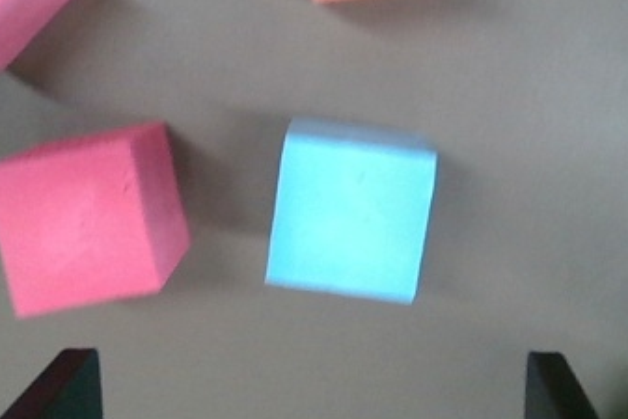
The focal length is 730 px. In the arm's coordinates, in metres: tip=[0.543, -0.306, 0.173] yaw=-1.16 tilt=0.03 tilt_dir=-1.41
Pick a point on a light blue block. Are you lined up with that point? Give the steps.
Light blue block: at (354, 185)
Where the gripper would land: (323, 247)
Error right in the picture ≈ 0.013 m
Error up in the picture ≈ 0.025 m
Picture right, in the arm's axes = (cos(yaw), sin(yaw)) = (cos(-1.16), sin(-1.16)) = (0.399, -0.917)
Picture up, in the arm's axes = (-sin(yaw), cos(yaw)) = (0.917, 0.399)
Move = error right × picture right + error up × picture up = 0.013 × (0.399, -0.917) + 0.025 × (0.917, 0.399) = (0.028, -0.002) m
Goal = tip + move = (0.543, -0.306) + (0.028, -0.002) = (0.571, -0.308) m
Distance to move = √(0.028² + (-0.002)²) = 0.028 m
Lined up (within 0.02 m)? 0.028 ≥ 0.02, so no
